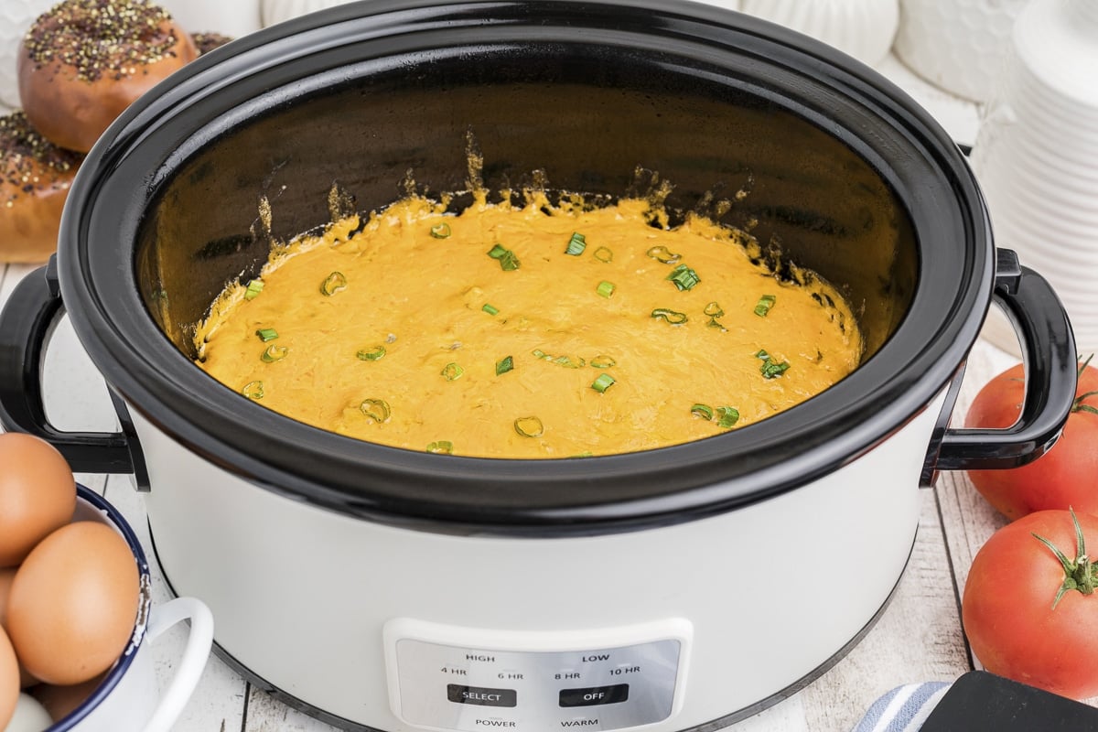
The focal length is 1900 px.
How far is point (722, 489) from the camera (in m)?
0.582
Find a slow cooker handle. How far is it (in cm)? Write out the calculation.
Location: (1038, 376)
Endpoints: (1001, 467), (1045, 280)
Apparent size = sqrt((1045 - 1001)^2 + (467 - 280)^2) = 192 px
Real size ≈ 7.0 cm
Distance = focal length * real size / apparent size = 1900 * 7.0 / 192 = 69.3 cm
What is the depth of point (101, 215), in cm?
68.1
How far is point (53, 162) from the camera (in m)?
0.908
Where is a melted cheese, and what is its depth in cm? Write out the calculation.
Location: (525, 328)
Endpoints: (196, 333), (855, 333)
Apparent size = 855 - 196 = 659 px
Real size ≈ 26.8 cm
Distance = focal length * real size / apparent size = 1900 * 26.8 / 659 = 77.3 cm
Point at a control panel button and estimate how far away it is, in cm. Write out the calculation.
Location: (481, 696)
Endpoints: (446, 692), (517, 699)
Apparent size = sqrt((517 - 446)^2 + (699 - 692)^2) = 71 px
Real size ≈ 2.5 cm
Distance = focal length * real size / apparent size = 1900 * 2.5 / 71 = 66.9 cm
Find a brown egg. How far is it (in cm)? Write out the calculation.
Location: (65, 696)
Endpoints: (38, 703), (105, 676)
Apparent size = sqrt((105 - 38)^2 + (703 - 676)^2) = 72 px
Real size ≈ 2.4 cm
Distance = focal length * real size / apparent size = 1900 * 2.4 / 72 = 63.3 cm
